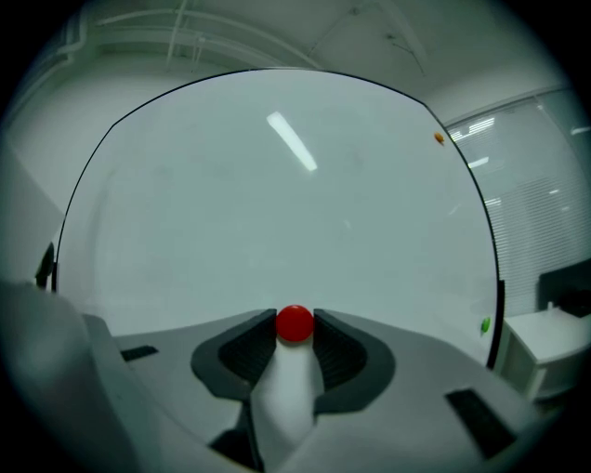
**Question:** So how far away from us is the red magnet at <295, 321> in this picture in inches? Leave out the unit.
**Answer:** 3.9

**Question:** Straight-line distance, the red magnet at <295, 321> to point <321, 245> in inches? Leave out the unit.
**Answer:** 2.7

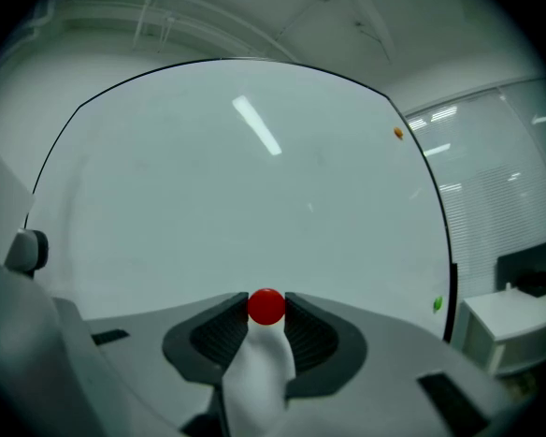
**Question:** So how far away from us is the whiteboard at <247, 196> in this picture in inches? Leave out the unit.
**Answer:** 6.3

**Question:** Straight-line distance, the whiteboard at <247, 196> to the small round red magnet at <267, 306> in inches? Leave out the unit.
**Answer:** 4.5

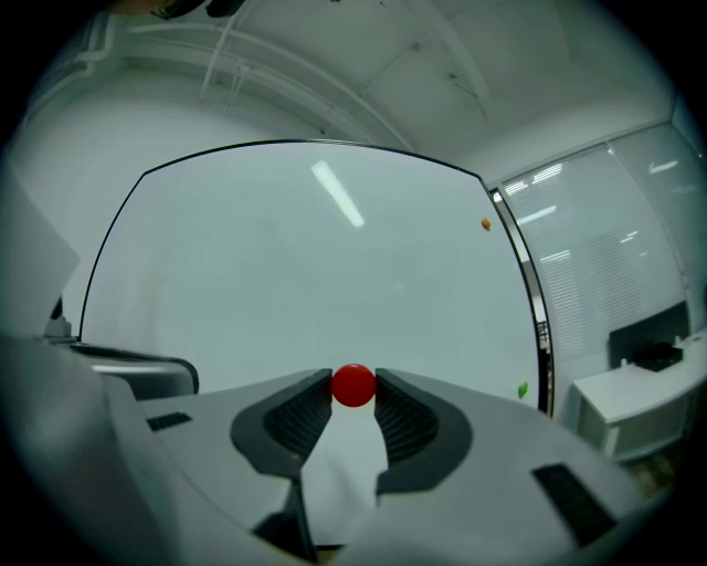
**Question:** So how far away from us is the whiteboard at <309, 266> in this picture in inches? Leave out the unit.
**Answer:** 9.7

**Question:** Straight-line distance, the whiteboard at <309, 266> to the red magnet at <354, 385> in inches? Leave out the unit.
**Answer:** 7.4

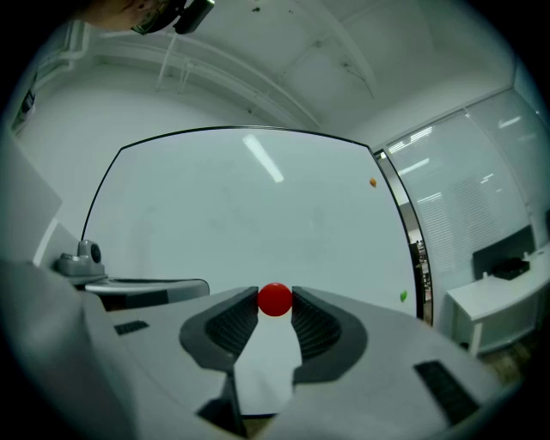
**Question:** So how far away from us is the whiteboard at <224, 224> in this picture in inches? Leave out the unit.
**Answer:** 11.2

**Question:** Straight-line distance, the whiteboard at <224, 224> to the red magnet at <275, 298> in inches? Leave out the unit.
**Answer:** 8.8

